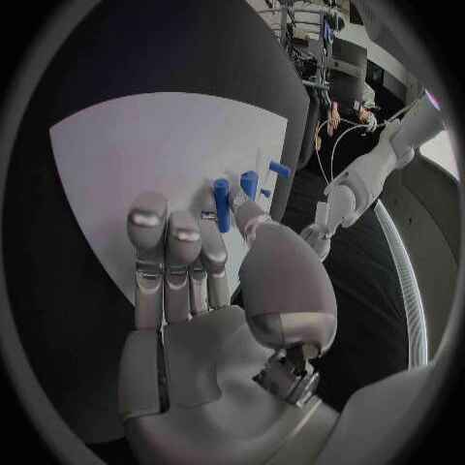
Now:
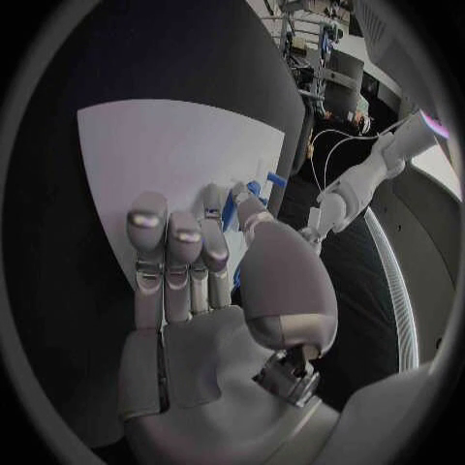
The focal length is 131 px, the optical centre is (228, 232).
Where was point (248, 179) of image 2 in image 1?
[246, 170]
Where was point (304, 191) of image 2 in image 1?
[312, 184]
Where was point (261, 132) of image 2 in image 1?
[260, 120]
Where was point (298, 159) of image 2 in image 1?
[305, 151]
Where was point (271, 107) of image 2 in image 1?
[271, 93]
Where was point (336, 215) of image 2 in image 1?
[345, 209]
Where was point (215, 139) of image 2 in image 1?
[206, 129]
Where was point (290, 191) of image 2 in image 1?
[297, 185]
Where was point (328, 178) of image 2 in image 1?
[336, 169]
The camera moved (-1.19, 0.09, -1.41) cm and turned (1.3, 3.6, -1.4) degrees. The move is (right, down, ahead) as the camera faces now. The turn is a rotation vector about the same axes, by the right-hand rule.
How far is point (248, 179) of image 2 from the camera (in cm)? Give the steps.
Same point in image 1: (246, 170)
Lens distortion: too large to triangulate
Depth by eye ≈ 20.3 cm
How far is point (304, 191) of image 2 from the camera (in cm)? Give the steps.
Same point in image 1: (312, 184)
Lens distortion: too large to triangulate
Depth by eye ≈ 213.8 cm
